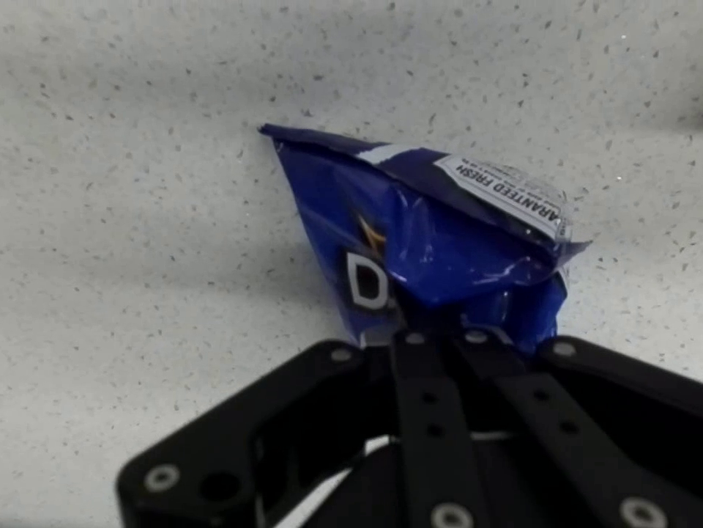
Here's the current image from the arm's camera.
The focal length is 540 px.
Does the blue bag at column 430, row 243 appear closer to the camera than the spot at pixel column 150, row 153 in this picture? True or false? True.
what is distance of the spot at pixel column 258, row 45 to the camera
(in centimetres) 17.6
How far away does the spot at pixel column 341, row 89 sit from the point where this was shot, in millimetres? 184
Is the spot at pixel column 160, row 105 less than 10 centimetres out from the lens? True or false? False.
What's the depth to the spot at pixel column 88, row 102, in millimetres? 188
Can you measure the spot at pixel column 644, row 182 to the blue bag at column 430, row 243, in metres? 0.106
